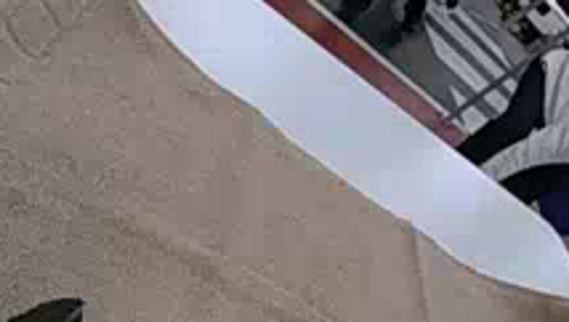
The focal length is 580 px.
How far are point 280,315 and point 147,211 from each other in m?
0.101

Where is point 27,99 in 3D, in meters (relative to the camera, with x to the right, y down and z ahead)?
(-0.136, -0.033, 0.312)

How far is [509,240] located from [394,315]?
35.4 centimetres

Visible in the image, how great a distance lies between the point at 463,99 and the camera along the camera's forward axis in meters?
4.367

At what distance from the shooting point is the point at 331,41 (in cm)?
310.8

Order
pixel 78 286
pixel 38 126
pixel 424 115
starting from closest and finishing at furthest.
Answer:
pixel 78 286 < pixel 38 126 < pixel 424 115

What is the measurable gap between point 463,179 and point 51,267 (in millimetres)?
577

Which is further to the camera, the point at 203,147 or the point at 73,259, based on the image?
the point at 203,147

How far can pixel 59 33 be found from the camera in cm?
35.9

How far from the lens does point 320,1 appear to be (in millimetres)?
3367

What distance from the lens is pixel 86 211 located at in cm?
29.7

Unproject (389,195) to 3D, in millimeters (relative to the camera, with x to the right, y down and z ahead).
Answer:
(101, 33, 552)

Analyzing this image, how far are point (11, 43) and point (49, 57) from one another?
2.2cm

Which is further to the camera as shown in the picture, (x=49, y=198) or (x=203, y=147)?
(x=203, y=147)

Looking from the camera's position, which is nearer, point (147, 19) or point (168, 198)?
point (168, 198)

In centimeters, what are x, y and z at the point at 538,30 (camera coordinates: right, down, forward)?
(294.0, -151.0, 646.2)

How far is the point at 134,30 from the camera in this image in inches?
16.39

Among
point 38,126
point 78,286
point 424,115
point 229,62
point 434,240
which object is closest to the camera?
point 78,286

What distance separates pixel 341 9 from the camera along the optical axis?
3.578 metres

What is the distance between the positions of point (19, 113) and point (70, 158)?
3.4 cm

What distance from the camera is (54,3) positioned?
37.0 cm

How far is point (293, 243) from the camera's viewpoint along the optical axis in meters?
0.402

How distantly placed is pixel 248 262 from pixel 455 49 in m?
5.246
